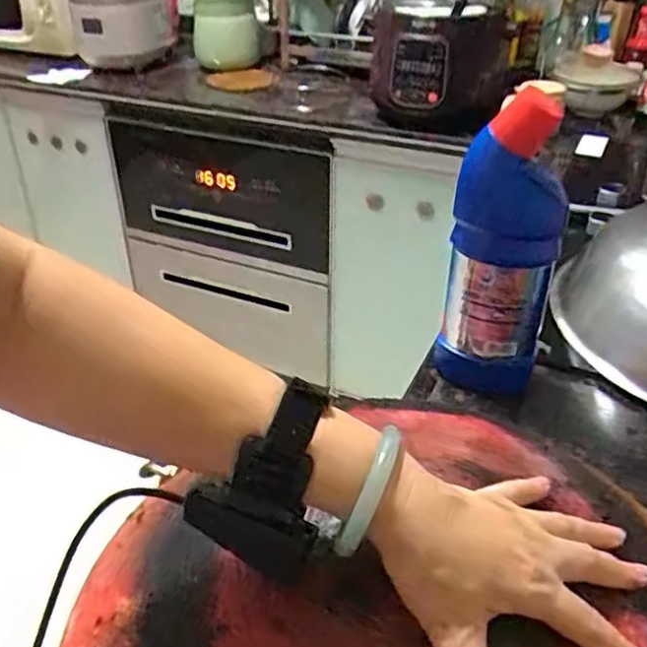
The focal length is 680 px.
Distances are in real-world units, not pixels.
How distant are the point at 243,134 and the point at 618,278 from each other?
39.65 inches

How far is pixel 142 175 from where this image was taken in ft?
5.50

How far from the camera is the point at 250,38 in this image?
1.63m

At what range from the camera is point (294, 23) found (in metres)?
1.61

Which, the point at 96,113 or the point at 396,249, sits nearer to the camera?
the point at 396,249

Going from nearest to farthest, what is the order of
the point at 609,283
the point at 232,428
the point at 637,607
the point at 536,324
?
the point at 232,428, the point at 637,607, the point at 536,324, the point at 609,283

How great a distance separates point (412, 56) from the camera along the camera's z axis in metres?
1.26

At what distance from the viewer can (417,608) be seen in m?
0.34

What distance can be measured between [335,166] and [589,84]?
53.3 cm

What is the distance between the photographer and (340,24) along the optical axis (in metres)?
1.54

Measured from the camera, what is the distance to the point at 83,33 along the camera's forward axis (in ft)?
5.41

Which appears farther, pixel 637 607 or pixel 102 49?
pixel 102 49

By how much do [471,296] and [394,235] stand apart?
2.703 feet

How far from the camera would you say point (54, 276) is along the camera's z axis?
1.050 ft

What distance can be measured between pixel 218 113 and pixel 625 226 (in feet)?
3.32

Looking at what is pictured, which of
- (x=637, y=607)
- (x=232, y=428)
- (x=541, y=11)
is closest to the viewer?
(x=232, y=428)

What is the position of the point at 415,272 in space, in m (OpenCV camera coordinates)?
(0.200, -0.112, 1.478)

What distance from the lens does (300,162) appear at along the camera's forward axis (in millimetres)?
1474

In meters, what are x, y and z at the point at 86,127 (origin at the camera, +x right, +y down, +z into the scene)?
(-0.593, -0.489, 1.671)

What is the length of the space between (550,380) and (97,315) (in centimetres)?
52.0

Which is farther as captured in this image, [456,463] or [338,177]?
[338,177]

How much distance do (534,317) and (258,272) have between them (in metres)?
1.10

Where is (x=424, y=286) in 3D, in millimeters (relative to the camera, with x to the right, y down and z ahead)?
(223, -82, 1487)
